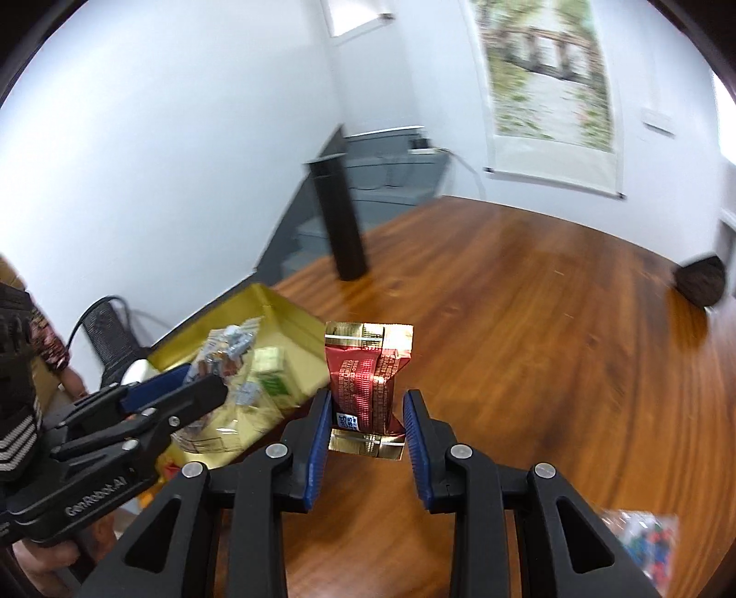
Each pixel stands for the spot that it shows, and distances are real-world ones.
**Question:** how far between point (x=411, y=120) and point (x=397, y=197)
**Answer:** Approximately 0.63m

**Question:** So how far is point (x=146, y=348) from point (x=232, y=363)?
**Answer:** Approximately 1.70m

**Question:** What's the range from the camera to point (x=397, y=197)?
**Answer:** Approximately 1.49m

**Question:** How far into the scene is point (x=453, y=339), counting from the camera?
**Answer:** Approximately 0.34m

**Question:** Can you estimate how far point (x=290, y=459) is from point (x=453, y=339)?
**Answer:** Approximately 0.30m

